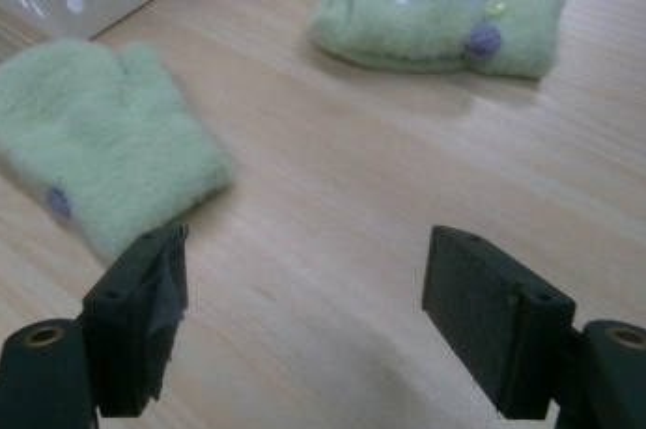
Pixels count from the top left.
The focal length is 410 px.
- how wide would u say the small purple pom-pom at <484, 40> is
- about 15 mm
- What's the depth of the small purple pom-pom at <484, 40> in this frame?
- about 174 mm
